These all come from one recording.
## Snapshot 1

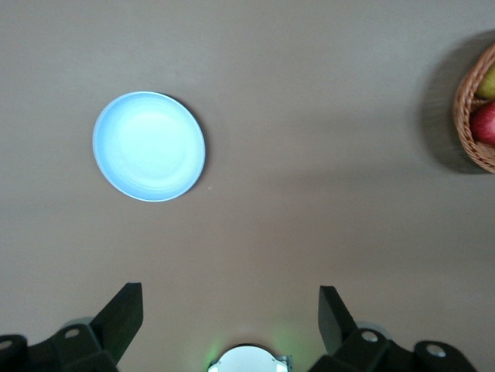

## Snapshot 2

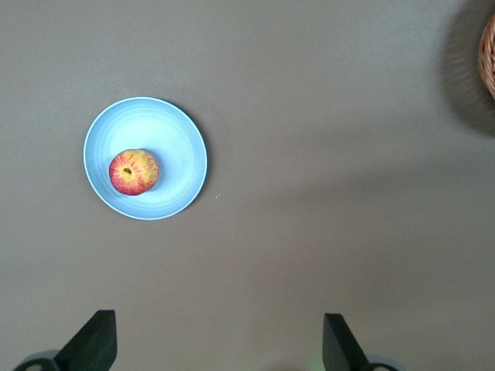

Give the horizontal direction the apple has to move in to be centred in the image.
Right
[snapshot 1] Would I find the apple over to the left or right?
Right
